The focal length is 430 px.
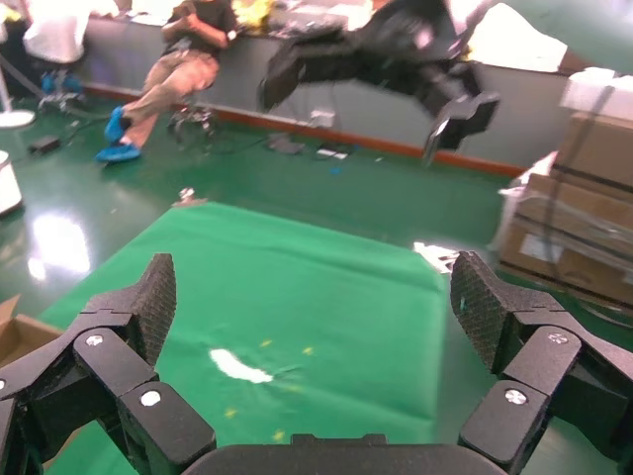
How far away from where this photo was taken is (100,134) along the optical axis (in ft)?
10.116

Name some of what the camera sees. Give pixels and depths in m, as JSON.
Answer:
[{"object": "seated person", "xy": [185, 60], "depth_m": 2.872}]

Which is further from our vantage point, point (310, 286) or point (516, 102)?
point (516, 102)

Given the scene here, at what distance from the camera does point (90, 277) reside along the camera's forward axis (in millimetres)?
708

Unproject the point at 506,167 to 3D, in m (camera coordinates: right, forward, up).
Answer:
(1.269, 2.971, 0.467)

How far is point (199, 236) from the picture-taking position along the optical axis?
841 millimetres

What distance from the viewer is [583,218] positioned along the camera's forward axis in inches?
69.37

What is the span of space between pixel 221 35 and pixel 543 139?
87.09 inches

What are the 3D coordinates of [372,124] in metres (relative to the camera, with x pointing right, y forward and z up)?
(0.398, 3.163, 0.821)

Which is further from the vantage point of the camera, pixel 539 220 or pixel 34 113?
pixel 34 113

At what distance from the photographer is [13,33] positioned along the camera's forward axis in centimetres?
315.8

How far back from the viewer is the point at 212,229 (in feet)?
2.844

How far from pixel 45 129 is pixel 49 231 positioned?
4.783 ft

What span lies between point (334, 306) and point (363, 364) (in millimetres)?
123

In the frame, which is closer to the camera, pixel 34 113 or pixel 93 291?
pixel 93 291

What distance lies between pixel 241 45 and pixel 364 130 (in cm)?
112.7

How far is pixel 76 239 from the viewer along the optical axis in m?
2.000

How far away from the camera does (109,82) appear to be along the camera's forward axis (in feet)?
12.231
